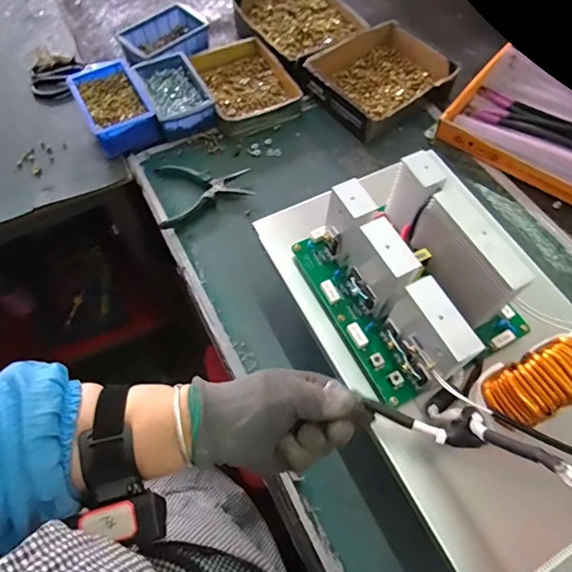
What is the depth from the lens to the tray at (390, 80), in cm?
74.1
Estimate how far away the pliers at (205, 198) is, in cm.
64.6
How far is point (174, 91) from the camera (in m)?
0.702
